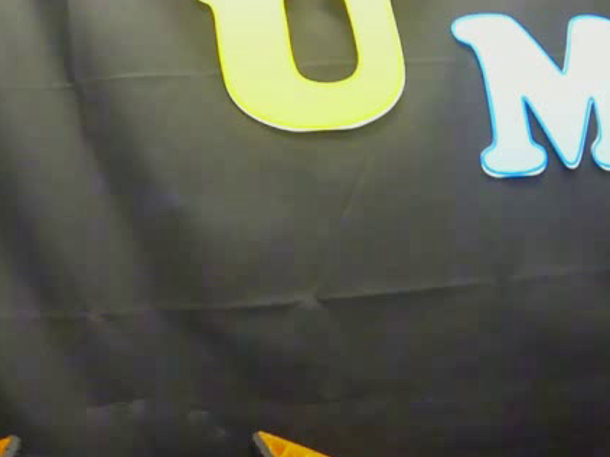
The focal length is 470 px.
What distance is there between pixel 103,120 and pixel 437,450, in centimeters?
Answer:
82.6
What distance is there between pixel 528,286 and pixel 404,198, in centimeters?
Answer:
27.1
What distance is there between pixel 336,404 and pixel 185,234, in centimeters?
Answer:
38.6
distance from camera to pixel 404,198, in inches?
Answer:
28.3
